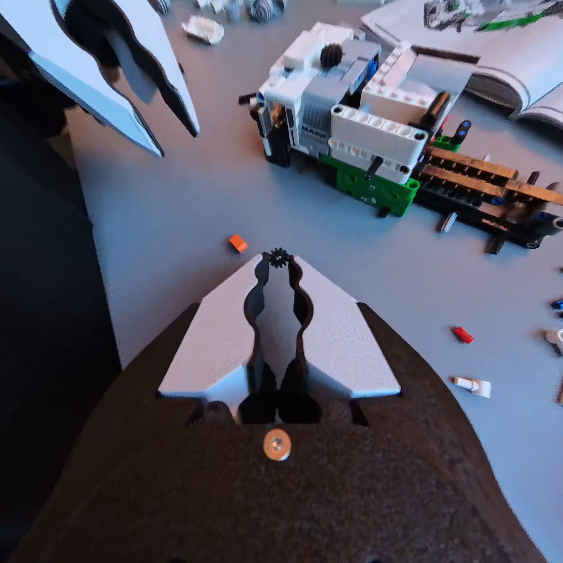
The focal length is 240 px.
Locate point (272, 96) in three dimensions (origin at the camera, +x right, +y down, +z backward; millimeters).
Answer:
(-6, -120, -153)

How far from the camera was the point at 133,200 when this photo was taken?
0.742 feet

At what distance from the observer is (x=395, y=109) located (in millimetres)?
139

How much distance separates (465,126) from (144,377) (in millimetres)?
245

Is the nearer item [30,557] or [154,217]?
[30,557]

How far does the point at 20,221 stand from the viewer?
159mm

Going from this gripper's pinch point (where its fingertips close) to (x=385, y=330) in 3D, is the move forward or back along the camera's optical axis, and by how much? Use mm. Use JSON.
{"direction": "back", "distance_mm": 70}

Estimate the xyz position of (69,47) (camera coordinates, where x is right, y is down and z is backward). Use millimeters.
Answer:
(-108, -119, -120)

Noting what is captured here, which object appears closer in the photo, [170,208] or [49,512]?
[49,512]

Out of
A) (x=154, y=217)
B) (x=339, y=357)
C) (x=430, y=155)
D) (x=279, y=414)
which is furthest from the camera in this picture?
(x=154, y=217)

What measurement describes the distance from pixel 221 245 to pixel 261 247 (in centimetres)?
3.4

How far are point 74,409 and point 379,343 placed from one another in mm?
193

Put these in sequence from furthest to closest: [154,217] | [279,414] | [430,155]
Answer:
[154,217] > [430,155] > [279,414]

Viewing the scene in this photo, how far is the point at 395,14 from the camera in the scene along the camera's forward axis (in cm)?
24.2

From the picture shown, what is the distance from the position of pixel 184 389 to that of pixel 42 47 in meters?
0.177

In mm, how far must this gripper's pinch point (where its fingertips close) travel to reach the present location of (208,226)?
86

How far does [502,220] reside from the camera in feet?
0.515

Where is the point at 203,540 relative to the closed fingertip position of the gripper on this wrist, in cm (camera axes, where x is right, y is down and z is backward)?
(-1.2, 5.7, 11.4)

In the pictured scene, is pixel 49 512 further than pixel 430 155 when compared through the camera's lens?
No

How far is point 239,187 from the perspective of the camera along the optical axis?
21.2 cm

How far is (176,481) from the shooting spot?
4.5 cm

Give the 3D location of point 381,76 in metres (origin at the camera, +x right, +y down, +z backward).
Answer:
(0.060, -0.122, -0.140)

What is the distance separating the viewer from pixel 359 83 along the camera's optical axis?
149 millimetres

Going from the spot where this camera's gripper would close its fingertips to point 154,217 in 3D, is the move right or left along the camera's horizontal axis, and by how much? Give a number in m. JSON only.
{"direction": "left", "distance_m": 0.115}

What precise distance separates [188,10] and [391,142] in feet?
1.316

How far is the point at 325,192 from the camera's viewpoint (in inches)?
7.70

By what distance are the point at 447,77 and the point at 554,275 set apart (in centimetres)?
13.8
